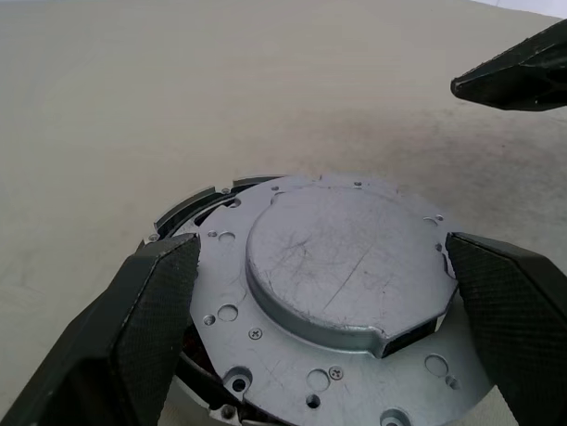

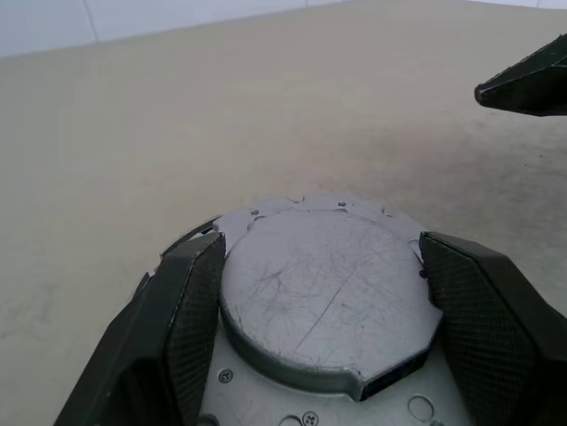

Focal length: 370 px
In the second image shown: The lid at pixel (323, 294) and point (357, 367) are 2.1 centimetres apart.
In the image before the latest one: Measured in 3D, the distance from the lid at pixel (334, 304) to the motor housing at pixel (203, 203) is 6.7 centimetres.
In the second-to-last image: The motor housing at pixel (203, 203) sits 13.2 centimetres from the camera.
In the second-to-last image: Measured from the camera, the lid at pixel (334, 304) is 8.4 centimetres away.
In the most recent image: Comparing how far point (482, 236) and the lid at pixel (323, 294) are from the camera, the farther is point (482, 236).
